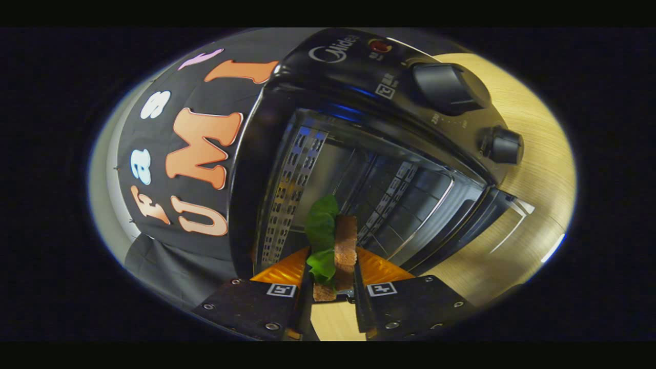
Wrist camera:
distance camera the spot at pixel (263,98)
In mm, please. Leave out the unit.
64
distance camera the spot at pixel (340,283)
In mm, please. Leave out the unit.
105
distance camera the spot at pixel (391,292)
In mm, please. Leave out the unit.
63
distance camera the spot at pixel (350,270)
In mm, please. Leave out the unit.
104
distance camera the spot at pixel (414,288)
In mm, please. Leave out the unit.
62
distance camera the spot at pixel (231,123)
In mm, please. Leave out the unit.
401
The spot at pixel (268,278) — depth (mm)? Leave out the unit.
84
